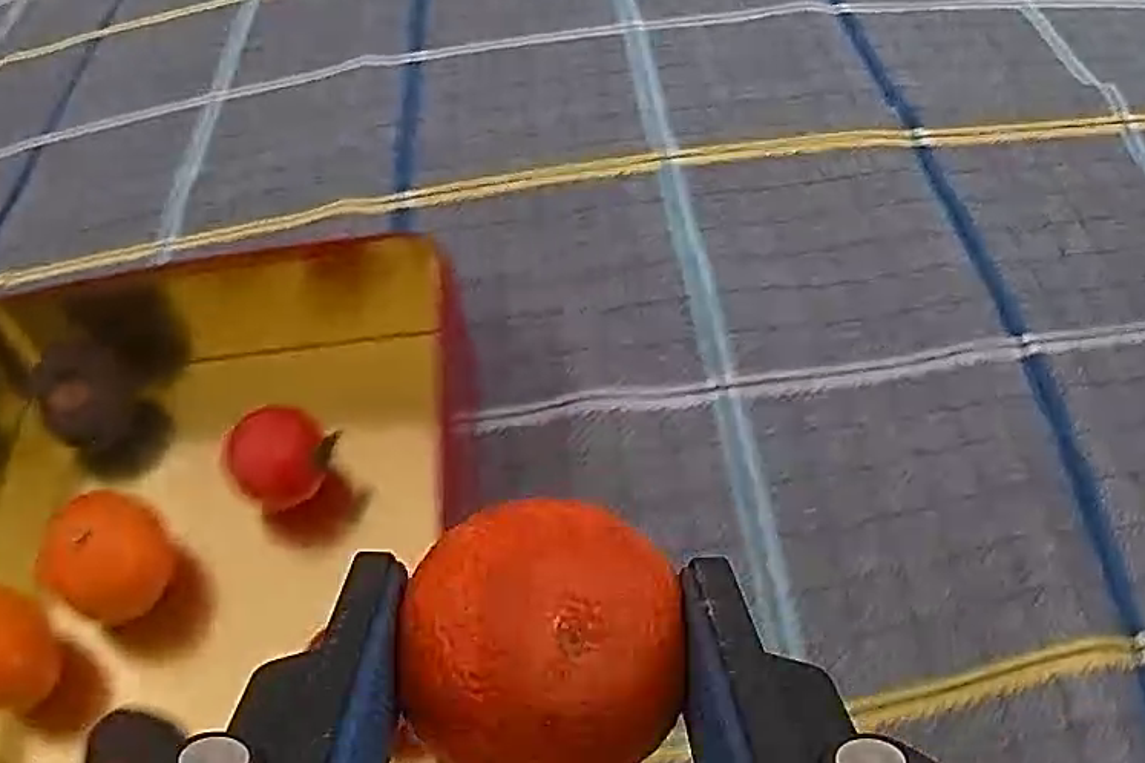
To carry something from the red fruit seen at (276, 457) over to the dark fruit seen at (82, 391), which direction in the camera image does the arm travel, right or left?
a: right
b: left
b
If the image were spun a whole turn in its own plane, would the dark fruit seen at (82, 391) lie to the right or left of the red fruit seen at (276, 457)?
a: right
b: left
b
